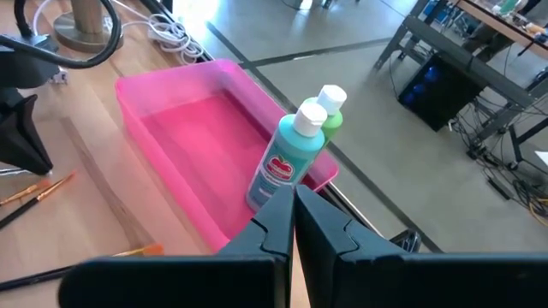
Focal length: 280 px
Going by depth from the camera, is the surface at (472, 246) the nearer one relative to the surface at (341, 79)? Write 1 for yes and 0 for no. 1
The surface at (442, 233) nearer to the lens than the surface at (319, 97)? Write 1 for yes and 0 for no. 0
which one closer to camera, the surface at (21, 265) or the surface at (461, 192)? The surface at (21, 265)
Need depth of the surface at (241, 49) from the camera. Roughly 2.26m
